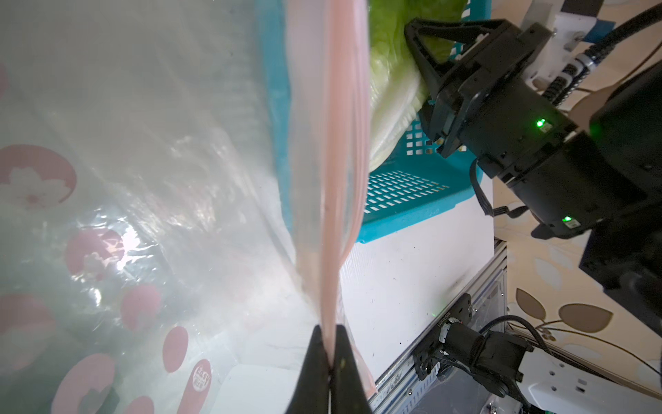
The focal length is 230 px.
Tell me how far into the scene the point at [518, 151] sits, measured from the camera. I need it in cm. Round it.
18 centimeters
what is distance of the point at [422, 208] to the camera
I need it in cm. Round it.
22 centimeters
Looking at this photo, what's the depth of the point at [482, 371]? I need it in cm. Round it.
39 centimeters
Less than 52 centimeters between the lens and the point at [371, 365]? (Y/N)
Y
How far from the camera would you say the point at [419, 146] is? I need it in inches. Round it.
12 inches
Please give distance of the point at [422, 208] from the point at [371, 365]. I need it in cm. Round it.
28 centimeters
